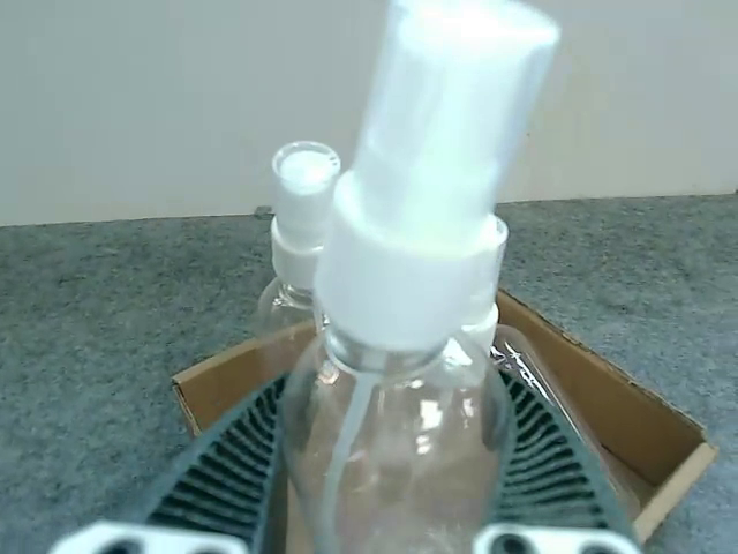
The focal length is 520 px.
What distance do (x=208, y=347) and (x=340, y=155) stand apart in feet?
0.526

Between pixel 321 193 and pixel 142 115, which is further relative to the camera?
pixel 142 115

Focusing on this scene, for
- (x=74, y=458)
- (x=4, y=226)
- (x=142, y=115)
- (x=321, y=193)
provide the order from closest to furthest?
1. (x=321, y=193)
2. (x=74, y=458)
3. (x=142, y=115)
4. (x=4, y=226)

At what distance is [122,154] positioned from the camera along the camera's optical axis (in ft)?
1.113

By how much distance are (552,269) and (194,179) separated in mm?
248

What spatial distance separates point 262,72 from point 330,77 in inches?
1.63

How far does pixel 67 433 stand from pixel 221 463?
19.0 centimetres

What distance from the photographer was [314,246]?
0.145 metres

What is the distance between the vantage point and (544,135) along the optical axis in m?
0.369

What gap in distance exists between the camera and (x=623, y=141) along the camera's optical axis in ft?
1.247

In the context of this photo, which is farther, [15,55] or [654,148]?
[654,148]

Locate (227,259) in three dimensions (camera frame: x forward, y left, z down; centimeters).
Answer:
(33.4, 9.9, -1.2)

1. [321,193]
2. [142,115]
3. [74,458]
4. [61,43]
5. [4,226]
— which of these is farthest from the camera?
[4,226]

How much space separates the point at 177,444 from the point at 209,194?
0.625 ft

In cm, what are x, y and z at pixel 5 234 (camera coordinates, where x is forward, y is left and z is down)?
(34.9, 25.3, -2.9)

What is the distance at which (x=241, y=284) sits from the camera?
31.6 cm

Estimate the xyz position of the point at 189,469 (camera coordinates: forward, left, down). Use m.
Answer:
(0.084, 0.031, 0.031)

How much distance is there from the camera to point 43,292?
30.5 cm

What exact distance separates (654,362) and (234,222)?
27.6 centimetres

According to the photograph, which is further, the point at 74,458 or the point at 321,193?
the point at 74,458

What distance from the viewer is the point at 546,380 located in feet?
0.703

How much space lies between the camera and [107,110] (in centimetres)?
32.1

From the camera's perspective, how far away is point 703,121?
14.89 inches
